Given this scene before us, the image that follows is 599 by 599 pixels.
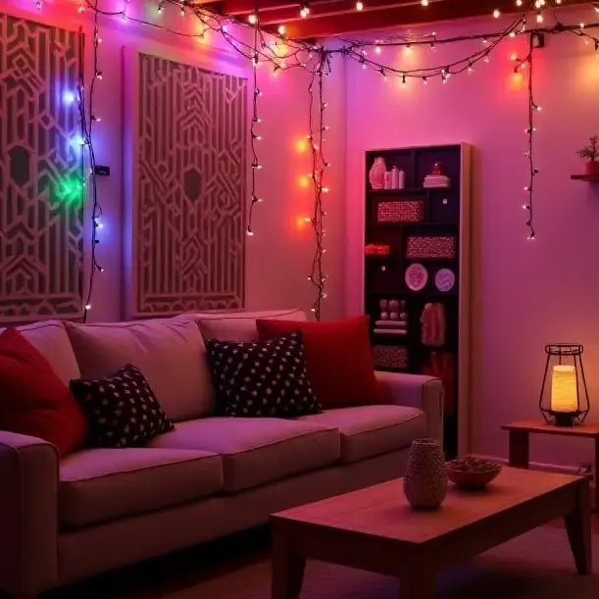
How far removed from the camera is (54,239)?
448cm

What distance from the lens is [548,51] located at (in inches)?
215

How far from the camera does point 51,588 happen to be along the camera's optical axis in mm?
3307

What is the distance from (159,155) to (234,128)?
25.0 inches

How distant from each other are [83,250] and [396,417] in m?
1.65

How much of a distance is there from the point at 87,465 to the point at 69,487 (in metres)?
0.18

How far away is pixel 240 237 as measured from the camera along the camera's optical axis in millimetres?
5534

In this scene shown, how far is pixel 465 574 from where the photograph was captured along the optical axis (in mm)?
3684

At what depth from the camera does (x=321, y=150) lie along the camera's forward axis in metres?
6.16

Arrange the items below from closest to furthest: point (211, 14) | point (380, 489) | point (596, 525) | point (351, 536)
1. point (351, 536)
2. point (380, 489)
3. point (596, 525)
4. point (211, 14)

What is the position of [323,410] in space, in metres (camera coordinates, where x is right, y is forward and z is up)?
(0.11, 4.68, -0.52)

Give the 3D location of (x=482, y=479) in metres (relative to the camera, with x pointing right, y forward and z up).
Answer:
(0.63, 3.39, -0.62)

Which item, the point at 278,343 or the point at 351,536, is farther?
the point at 278,343

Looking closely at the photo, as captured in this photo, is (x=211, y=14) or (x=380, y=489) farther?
(x=211, y=14)

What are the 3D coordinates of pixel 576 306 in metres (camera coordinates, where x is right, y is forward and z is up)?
(1.53, 5.38, -0.04)

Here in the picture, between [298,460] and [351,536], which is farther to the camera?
[298,460]

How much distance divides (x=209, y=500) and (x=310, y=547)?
79 centimetres

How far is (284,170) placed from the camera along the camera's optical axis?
5.89 meters

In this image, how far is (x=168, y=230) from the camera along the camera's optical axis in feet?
16.5

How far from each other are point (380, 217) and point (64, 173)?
86.0 inches

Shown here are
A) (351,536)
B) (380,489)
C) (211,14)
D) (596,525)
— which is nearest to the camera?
(351,536)

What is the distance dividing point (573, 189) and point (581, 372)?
1009 mm

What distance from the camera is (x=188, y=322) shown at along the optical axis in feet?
15.5
